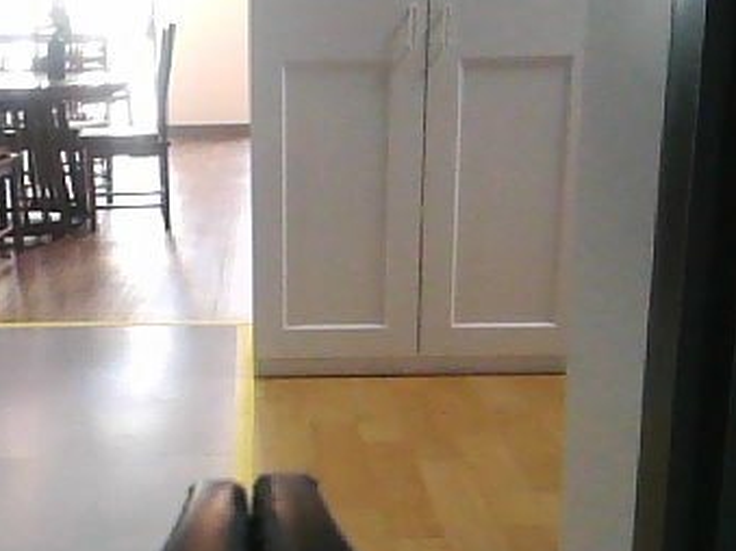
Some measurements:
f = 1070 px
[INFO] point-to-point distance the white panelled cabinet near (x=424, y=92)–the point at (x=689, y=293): 8.9 ft.
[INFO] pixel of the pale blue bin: Pale blue bin not visible.
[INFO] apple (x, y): Not in this picture.
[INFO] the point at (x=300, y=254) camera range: 10.4 ft.
